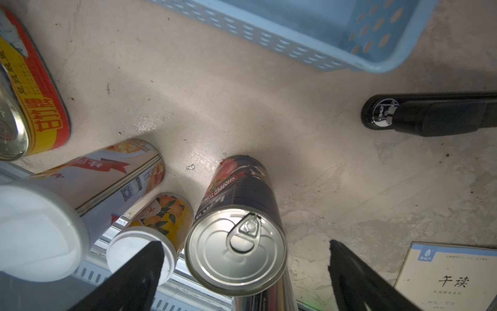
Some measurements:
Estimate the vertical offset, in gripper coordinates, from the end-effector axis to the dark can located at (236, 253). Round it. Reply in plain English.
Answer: The gripper's vertical error to the dark can located at (236, 253), expressed in its own frame, is 3 centimeters down.
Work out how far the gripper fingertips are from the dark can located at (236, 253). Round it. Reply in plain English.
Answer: The dark can located at (236, 253) sits 3 centimeters from the gripper's fingertips.
